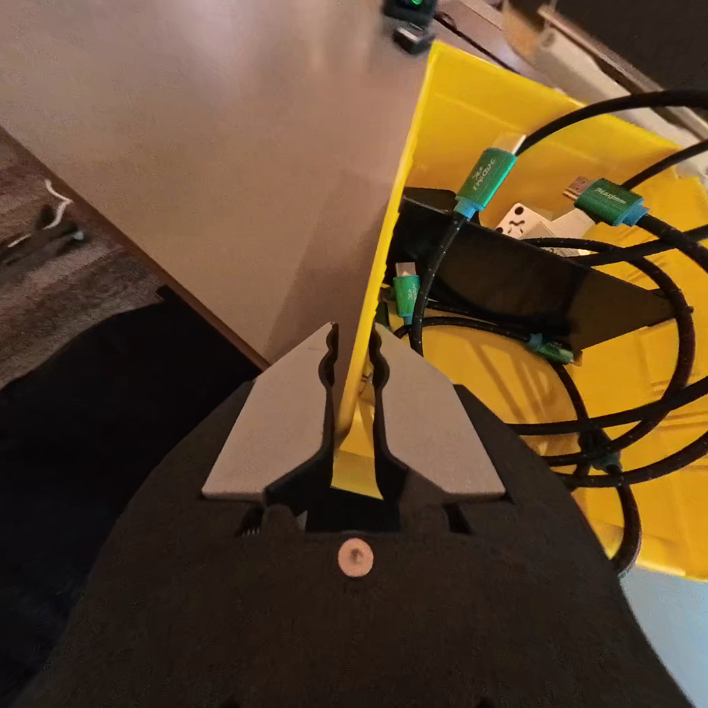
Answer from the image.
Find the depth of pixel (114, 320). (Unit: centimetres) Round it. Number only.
37
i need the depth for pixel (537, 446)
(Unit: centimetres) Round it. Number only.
21
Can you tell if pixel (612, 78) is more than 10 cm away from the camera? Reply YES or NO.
YES
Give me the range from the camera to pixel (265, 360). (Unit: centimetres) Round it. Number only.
20
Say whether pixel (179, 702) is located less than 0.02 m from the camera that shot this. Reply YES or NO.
NO
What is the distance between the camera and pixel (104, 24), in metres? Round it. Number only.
0.29
